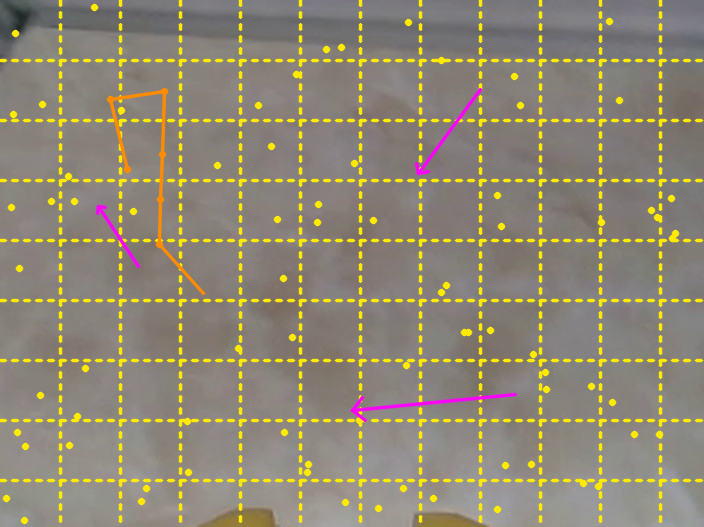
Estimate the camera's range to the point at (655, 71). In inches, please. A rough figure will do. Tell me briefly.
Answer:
Looks like 22 in.
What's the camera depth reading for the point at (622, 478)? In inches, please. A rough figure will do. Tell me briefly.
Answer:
17 in from the camera.
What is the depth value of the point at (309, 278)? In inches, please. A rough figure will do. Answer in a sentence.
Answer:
I'd estimate 22 in.
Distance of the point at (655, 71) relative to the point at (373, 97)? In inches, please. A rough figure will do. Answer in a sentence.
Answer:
They're about 7 in apart.
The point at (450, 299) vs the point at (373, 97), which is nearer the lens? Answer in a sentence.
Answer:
The nearer one is the point at (450, 299).
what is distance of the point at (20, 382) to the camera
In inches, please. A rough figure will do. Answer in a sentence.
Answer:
It's about 23 in away.
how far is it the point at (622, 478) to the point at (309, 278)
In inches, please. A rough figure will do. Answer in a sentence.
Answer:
The distance is about 8 in.
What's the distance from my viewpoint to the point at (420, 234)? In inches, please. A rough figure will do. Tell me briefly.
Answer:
About 22 in.
